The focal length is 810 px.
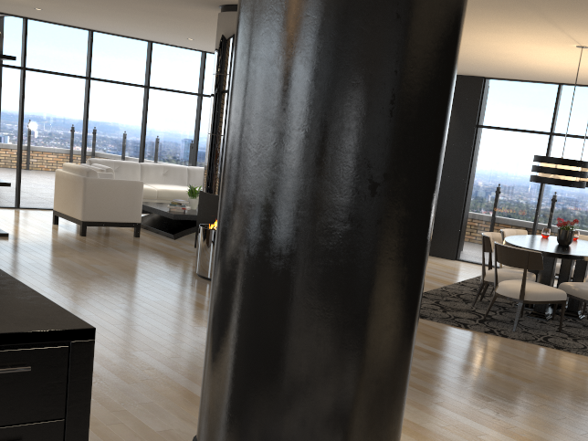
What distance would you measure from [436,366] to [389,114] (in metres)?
3.44

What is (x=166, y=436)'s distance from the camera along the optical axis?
407 centimetres

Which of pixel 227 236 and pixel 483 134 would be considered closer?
pixel 227 236

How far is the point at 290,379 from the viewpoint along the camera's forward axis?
3147mm

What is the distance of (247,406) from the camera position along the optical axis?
3211 mm

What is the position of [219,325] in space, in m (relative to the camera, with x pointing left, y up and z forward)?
(0.31, -0.43, 3.29)

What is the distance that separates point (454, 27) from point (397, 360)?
1301 millimetres

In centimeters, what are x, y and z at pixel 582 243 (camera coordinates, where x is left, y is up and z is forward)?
(-334, -26, 925)

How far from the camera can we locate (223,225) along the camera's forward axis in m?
3.29

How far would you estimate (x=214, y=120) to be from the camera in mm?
8324

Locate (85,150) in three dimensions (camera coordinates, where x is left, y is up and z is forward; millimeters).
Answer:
(3224, 1067, 12775)

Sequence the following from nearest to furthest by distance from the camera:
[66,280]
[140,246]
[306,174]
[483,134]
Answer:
[306,174], [66,280], [140,246], [483,134]

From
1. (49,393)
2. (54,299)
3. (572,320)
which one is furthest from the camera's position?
(572,320)

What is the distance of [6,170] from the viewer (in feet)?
39.9

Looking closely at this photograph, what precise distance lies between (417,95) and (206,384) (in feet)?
4.78

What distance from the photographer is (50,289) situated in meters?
7.13

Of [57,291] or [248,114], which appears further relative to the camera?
[57,291]

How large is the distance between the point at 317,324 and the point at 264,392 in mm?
357

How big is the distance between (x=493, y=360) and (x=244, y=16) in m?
4.18

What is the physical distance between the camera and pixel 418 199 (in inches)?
124

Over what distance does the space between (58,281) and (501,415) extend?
4349 millimetres

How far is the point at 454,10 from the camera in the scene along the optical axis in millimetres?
3097

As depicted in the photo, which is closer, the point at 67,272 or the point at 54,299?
the point at 54,299
